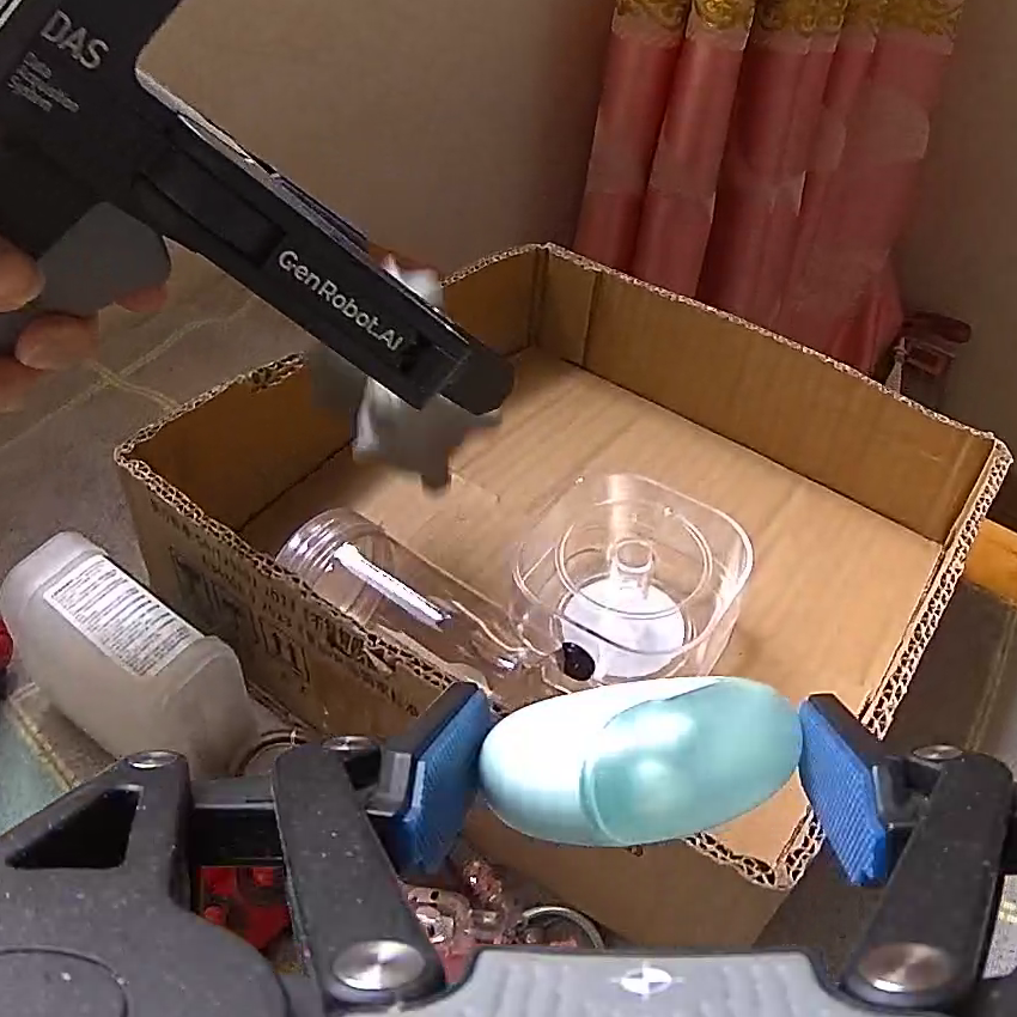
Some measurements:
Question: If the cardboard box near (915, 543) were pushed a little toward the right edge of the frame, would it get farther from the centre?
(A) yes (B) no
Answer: A

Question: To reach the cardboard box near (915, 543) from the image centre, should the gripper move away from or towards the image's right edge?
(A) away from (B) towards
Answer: B

